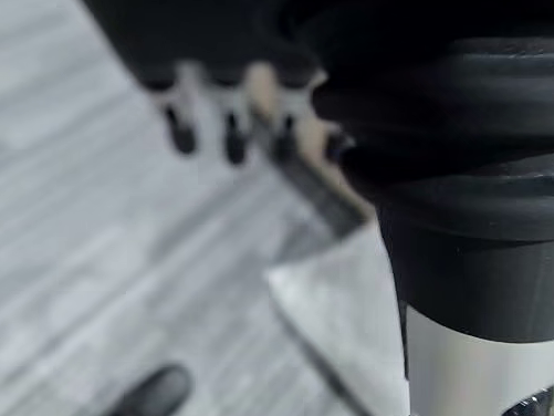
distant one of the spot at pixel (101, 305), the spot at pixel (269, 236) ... spot at pixel (269, 236)
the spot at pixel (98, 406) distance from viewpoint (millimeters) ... 540
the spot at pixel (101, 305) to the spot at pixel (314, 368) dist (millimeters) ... 406
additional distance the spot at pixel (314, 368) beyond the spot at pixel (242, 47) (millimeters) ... 556
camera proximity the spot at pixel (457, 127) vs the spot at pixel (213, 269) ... spot at pixel (457, 127)
